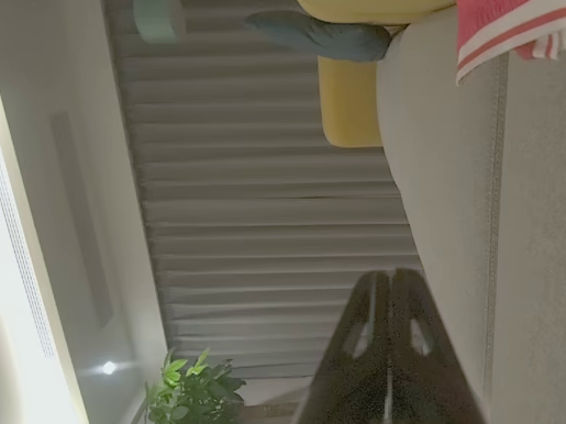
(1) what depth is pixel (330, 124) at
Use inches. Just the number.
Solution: 118
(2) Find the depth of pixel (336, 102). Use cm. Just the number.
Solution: 289
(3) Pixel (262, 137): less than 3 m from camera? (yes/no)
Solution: No.
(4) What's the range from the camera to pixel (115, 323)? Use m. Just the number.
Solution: 4.41
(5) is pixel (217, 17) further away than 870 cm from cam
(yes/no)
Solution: No.
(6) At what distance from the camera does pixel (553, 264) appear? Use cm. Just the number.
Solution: 27
